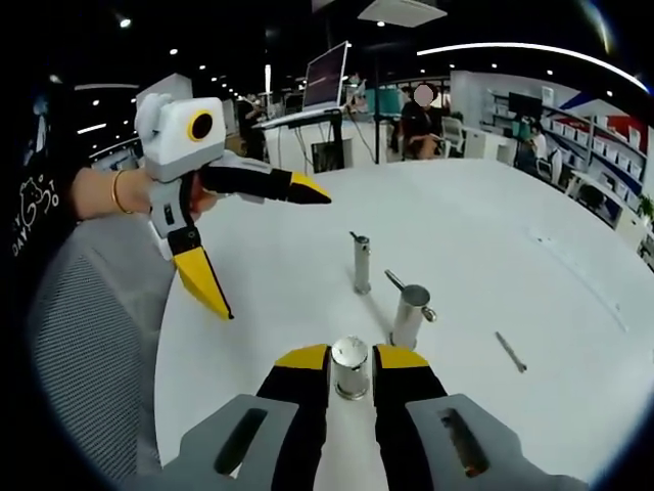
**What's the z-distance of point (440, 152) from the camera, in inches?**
81.3 inches

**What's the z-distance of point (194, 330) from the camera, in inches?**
7.1 inches

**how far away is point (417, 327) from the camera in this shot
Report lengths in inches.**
5.4 inches

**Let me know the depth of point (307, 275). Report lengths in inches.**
9.7 inches

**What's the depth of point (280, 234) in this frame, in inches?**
12.6 inches

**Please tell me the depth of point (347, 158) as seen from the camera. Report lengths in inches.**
80.4 inches

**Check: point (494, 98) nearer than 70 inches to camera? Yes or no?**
No

